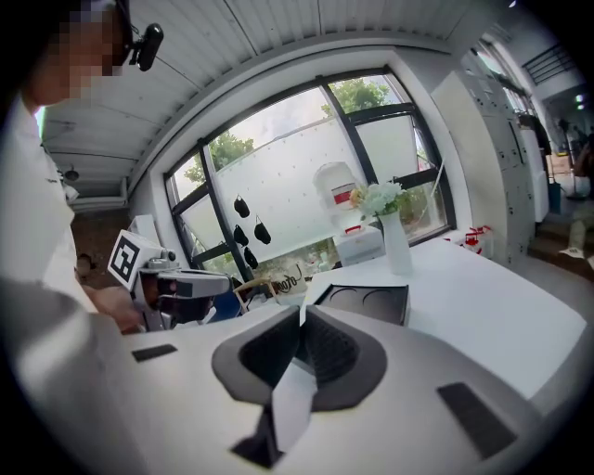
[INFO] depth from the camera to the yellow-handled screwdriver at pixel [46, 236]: Not in the image.
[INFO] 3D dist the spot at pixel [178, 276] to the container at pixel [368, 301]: 0.40m.
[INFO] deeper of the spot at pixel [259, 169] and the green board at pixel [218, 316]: Green board not visible.
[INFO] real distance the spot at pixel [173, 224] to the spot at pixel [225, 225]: 1.04m.
